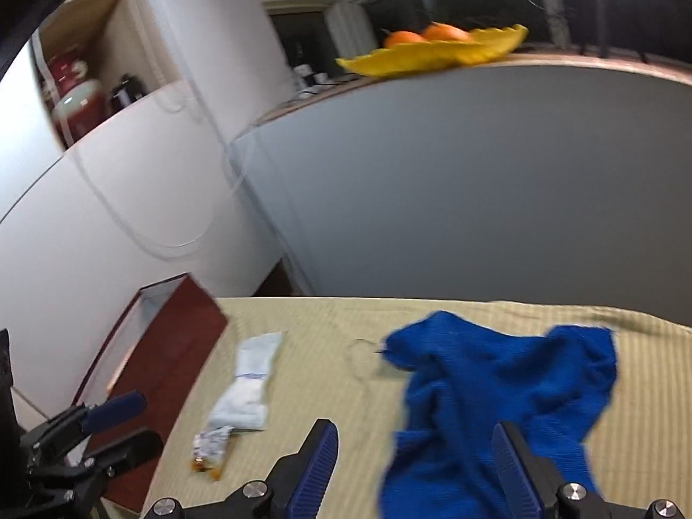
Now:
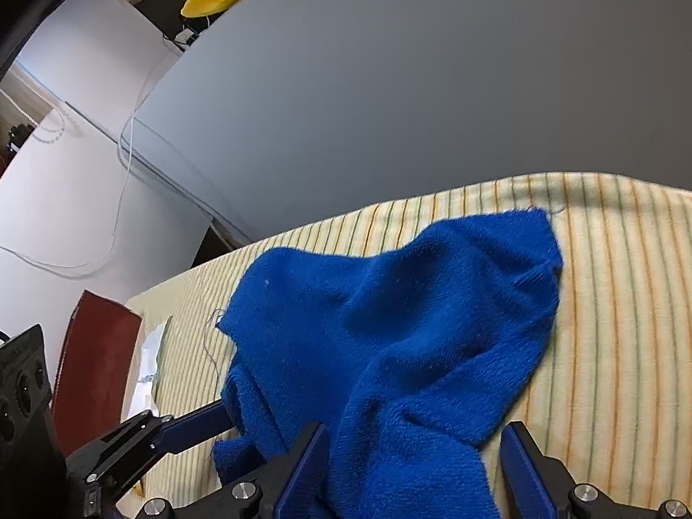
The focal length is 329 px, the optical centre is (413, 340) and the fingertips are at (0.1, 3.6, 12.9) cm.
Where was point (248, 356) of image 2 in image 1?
[455, 376]
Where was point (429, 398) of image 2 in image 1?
[555, 416]
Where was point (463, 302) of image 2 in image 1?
[573, 371]
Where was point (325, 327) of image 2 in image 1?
[485, 371]
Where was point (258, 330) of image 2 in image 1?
[457, 362]
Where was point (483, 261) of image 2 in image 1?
[582, 352]
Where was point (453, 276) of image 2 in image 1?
[569, 357]
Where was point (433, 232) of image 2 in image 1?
[561, 331]
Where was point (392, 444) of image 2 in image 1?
[540, 437]
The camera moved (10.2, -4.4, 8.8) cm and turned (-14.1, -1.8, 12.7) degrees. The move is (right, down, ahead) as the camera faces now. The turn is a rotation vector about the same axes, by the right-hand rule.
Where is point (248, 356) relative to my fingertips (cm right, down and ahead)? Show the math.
In image 1: (455, 376)
Lens distortion: too large to triangulate
Depth by eye: about 12.8 cm
Right of the camera: about -7.1 cm
Down from the camera: about 0.7 cm
Offset = (right, down, depth) - fingertips = (-7.1, 0.7, 12.8) - (0.1, 3.6, 12.9) = (-7.2, -2.9, -0.1) cm
Between the fingers? no
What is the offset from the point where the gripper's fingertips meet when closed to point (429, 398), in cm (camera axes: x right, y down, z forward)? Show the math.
In image 1: (555, 416)
Lens distortion: too large to triangulate
Depth by eye: about 12.0 cm
Right of the camera = (x - centre x) * depth / focal length = (429 - 413) * 12.0 / 329 = 0.6 cm
Down from the camera = (y - centre y) * depth / focal length = (398 - 340) * 12.0 / 329 = 2.1 cm
Offset = (right, down, depth) - fingertips = (0.6, 2.1, 12.0) - (0.1, 3.6, 12.9) = (0.5, -1.5, -0.9) cm
Between the fingers? maybe
